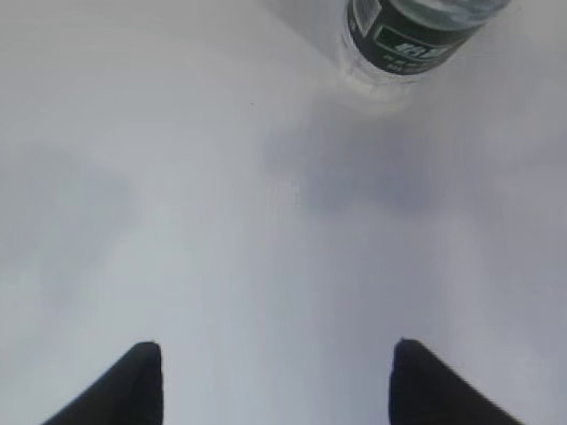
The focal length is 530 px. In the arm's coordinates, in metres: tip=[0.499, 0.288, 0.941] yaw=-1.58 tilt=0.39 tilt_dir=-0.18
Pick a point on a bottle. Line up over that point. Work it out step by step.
Bottle: pixel (396, 40)
Spot straight below the gripper: (250, 307)
Error right in the picture ≈ 0.057 m
Error up in the picture ≈ 0.117 m
Picture right, in the arm's axes = (cos(yaw), sin(yaw)) = (cos(-1.58), sin(-1.58)) = (-0.009, -1.000)
Picture up, in the arm's axes = (-sin(yaw), cos(yaw)) = (1.000, -0.009)
Move = error right × picture right + error up × picture up = 0.057 × (-0.009, -1.000) + 0.117 × (1.000, -0.009) = (0.116, -0.058) m
New position = tip + move = (0.499, 0.288) + (0.116, -0.058) = (0.615, 0.230) m
Distance to move = √(0.116² + (-0.058)²) = 0.130 m
Already lined up (within 0.02 m)? 0.130 ≥ 0.02, so no
